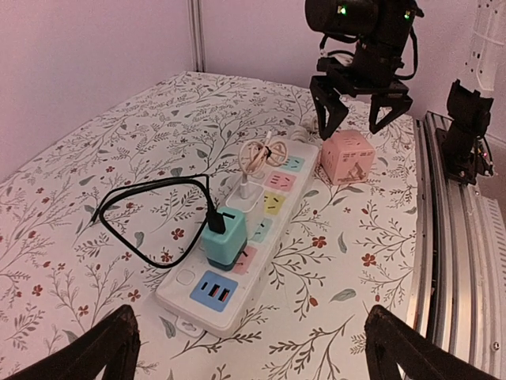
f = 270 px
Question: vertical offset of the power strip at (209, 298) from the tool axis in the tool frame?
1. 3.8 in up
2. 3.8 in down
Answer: 2.

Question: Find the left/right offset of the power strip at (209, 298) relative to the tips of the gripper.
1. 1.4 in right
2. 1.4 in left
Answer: 2.

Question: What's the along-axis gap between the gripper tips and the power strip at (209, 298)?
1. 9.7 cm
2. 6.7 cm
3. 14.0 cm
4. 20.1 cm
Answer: 1.

